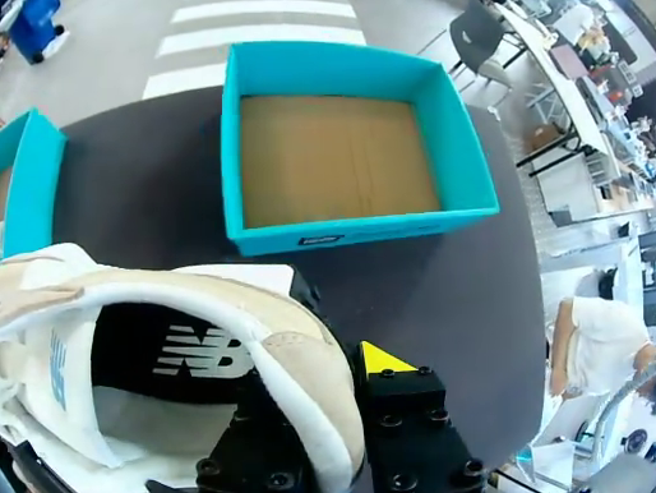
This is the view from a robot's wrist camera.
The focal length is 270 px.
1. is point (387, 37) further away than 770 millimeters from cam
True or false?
true
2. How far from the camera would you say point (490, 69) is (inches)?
45.3 inches
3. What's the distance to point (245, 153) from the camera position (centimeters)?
40.9 centimeters
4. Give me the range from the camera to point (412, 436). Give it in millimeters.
61 millimeters
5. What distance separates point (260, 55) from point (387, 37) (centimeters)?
191.8 centimeters
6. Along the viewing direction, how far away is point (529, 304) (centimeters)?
50.5 centimeters
